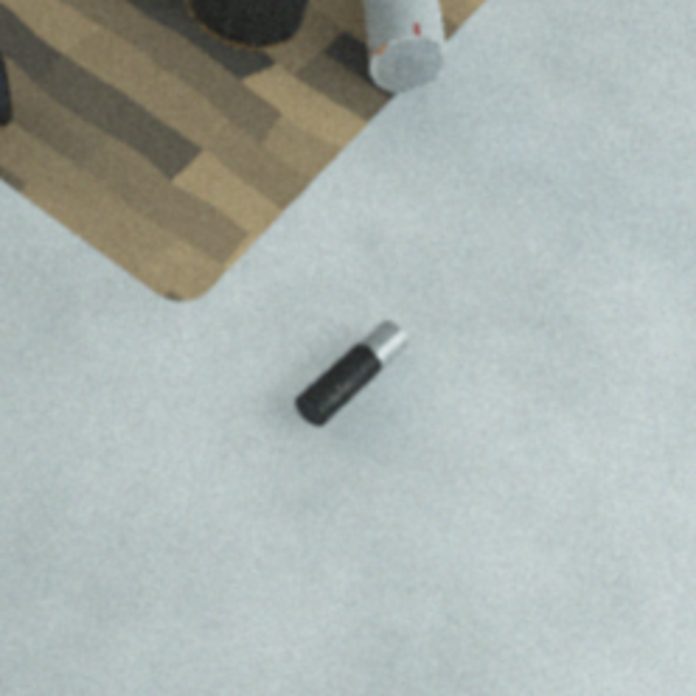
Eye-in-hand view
For the battery near (352, 374) and the spot at (284, 694), which is farther from the camera? the battery near (352, 374)
Estimate how far from the lens the spot at (554, 405) is. (in cm) 40.9 cm
Could you estimate how far the spot at (284, 228) is from the camera (cm)? 41.6 cm
Give me the range from the camera to the spot at (178, 380). (in cm) 36.7 cm
If I'm looking through this camera, how far away is the spot at (419, 276) (cm)? 42.3 cm
Compute the depth of the spot at (268, 195) in camera coordinates. (in cm) 42.1 cm
Are the camera and the spot at (37, 189) separated by more than 80 cm? Yes or no? no
